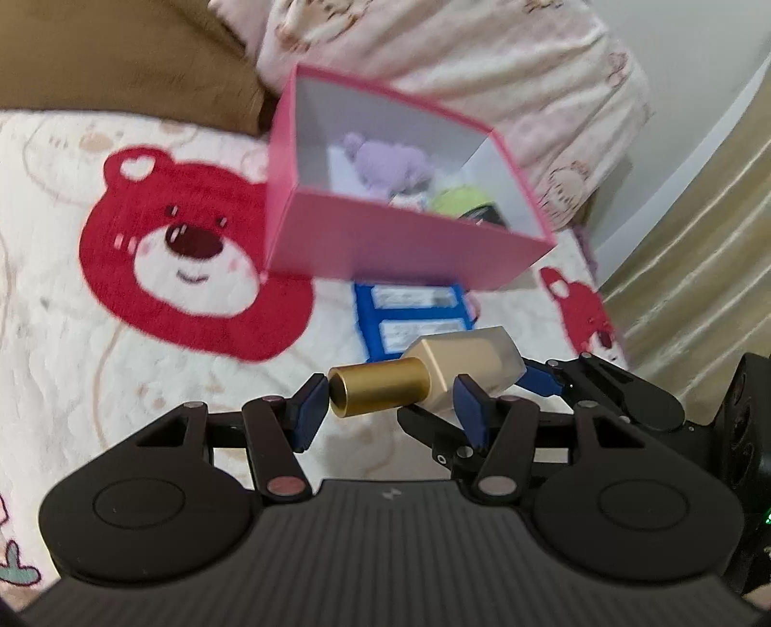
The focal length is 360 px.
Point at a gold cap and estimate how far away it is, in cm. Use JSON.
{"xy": [362, 388], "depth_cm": 15.2}
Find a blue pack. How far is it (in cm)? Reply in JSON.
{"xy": [394, 314], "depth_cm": 32.8}
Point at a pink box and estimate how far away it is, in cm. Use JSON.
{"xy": [325, 227], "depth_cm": 25.7}
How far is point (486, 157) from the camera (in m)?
0.453
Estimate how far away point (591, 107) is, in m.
0.436
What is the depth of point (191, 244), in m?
0.274
